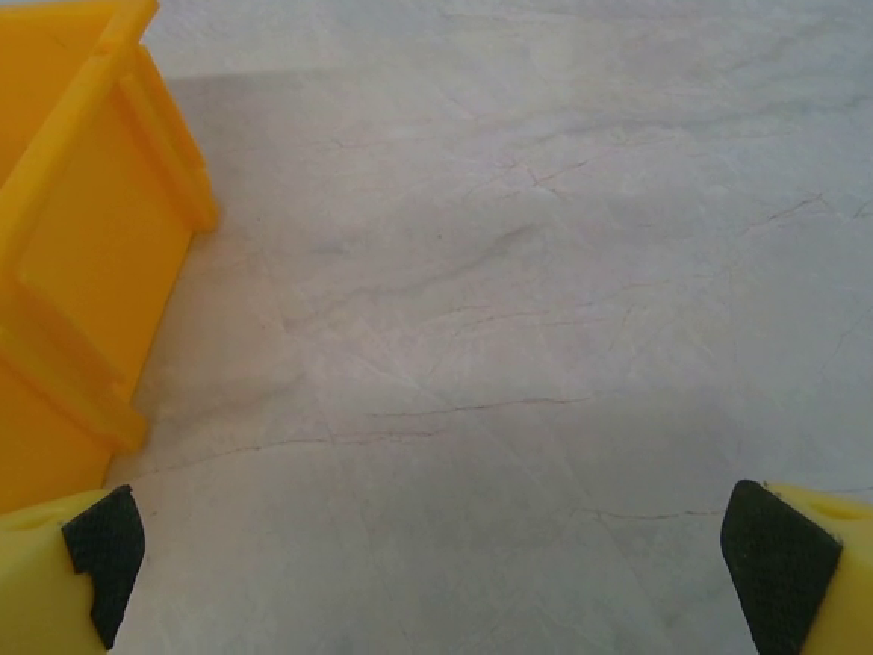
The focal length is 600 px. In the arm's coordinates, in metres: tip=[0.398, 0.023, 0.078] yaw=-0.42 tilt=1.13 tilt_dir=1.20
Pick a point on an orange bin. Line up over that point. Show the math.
Orange bin: pixel (52, 232)
Spot straight below the gripper: (457, 606)
Offset right in the image ≈ -0.093 m
Offset up in the image ≈ 0.071 m
Image right, in the arm's axes = (cos(yaw), sin(yaw)) = (cos(-0.42), sin(-0.42)) = (0.913, -0.408)
Image up, in the arm's axes = (-sin(yaw), cos(yaw)) = (0.408, 0.913)
Move = offset right * image right + offset up * image up = -0.093 * (0.913, -0.408) + 0.071 * (0.408, 0.913) = (-0.056, 0.103) m
Goal = tip + move = (0.398, 0.023) + (-0.056, 0.103) = (0.342, 0.126) m
Distance to move = sqrt((-0.056)^2 + 0.103^2) = 0.117 m
Lined up already (within 0.02 m)? 0.117 >= 0.02, so no
